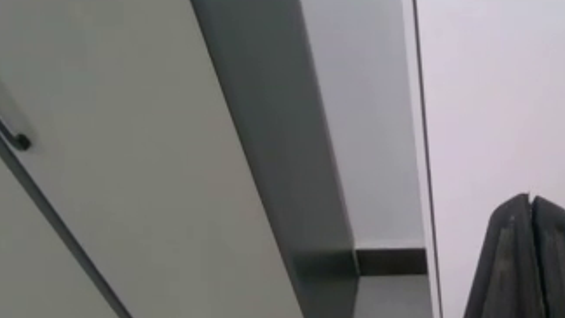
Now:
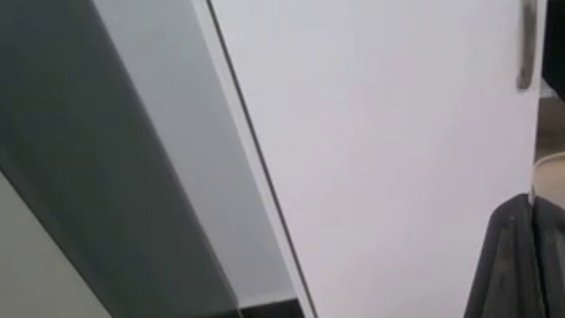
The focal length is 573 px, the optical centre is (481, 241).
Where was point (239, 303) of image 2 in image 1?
[355, 244]
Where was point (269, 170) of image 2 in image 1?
[426, 105]
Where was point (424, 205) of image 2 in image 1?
[554, 159]
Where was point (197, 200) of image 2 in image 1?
[339, 141]
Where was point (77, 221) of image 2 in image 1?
[258, 132]
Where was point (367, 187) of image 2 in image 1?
[506, 134]
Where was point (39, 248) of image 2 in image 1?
[227, 150]
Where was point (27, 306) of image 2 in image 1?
[206, 200]
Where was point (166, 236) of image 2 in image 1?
[312, 167]
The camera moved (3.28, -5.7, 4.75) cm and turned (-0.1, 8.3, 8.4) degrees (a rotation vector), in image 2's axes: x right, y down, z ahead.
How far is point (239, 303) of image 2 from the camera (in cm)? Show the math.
In image 1: (355, 244)
Lens distortion: small
Without the rotation = (355, 244) rotated by (0.1, -8.3, -8.4) degrees = (267, 269)
Parallax in y = 269 - 303 = -34 px
Pixels from centre = 269 - 241 = 28 px
Depth = (focal length · move down - pixels from centre · move ahead) / parallax = (573 · (-5.7) - 28 · 4.75) / (-34) = (-3266.1 - 133) / (-34) = -3399.1 / (-34) = 100.0 cm
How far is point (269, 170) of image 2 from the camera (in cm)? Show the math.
In image 1: (426, 105)
Lens distortion: small
Without the rotation = (426, 105) rotated by (0.1, -8.3, -8.4) degrees = (321, 116)
Parallax in y = 116 - 170 = -54 px
Pixels from centre = 116 - 241 = -125 px
Depth = (focal length · move down - pixels from centre · move ahead) / parallax = (573 · (-5.7) - (-125) · 4.75) / (-54) = (-3266.1 - (-593.75)) / (-54) = -2672.35 / (-54) = 49.5 cm
